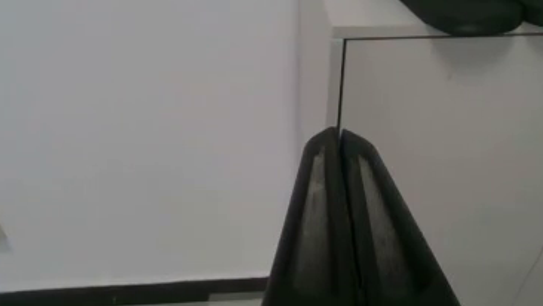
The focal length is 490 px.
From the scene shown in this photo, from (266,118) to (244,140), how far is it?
4.8 centimetres

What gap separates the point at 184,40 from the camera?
0.57m

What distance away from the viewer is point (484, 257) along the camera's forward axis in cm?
45.8

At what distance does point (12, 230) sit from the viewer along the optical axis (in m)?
0.76

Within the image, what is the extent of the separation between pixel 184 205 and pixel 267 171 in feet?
0.47

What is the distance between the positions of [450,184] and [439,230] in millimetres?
59

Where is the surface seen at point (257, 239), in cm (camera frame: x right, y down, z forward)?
(-2.3, 14.4, 80.1)

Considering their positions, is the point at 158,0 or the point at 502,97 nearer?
the point at 502,97

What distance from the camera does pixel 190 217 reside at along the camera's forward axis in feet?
2.49

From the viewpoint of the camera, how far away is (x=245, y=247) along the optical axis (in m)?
0.81

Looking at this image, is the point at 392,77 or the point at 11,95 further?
the point at 11,95

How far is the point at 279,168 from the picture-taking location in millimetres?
699

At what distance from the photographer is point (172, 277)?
851 millimetres

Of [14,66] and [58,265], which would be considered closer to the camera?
[14,66]

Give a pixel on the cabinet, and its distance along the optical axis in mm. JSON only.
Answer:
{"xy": [465, 161], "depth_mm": 370}

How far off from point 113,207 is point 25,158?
0.14 metres

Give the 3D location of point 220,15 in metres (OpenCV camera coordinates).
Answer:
(-0.058, -0.156, 0.556)

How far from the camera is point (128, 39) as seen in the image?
0.57m
